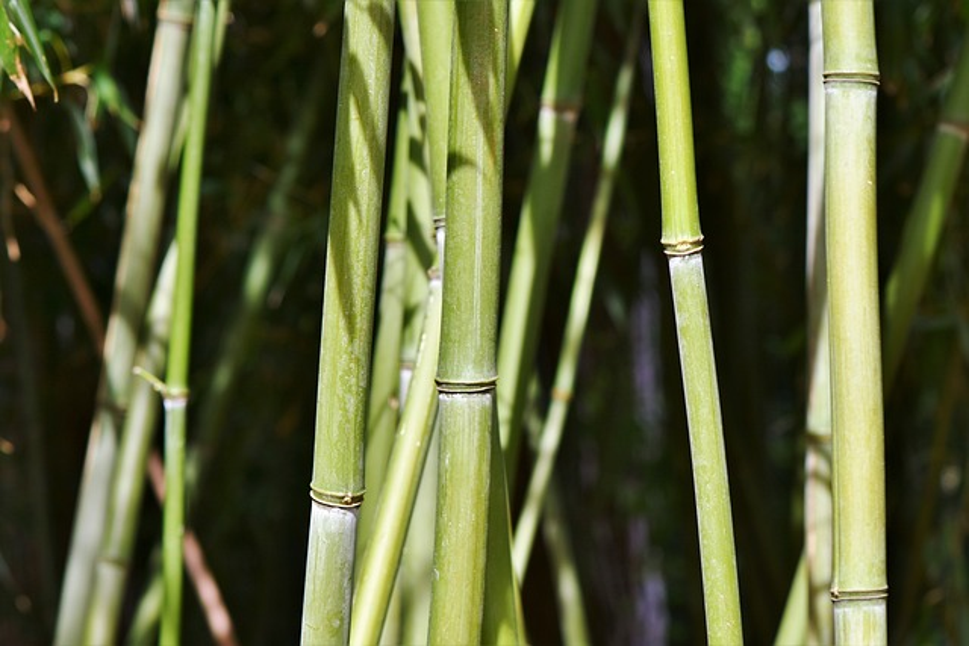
- max dimension of the bamboo node @ (859, 595) (meters): 0.04
- the bamboo node @ (859, 595)/the thin bamboo cane @ (577, 303) closer to camera: bamboo node
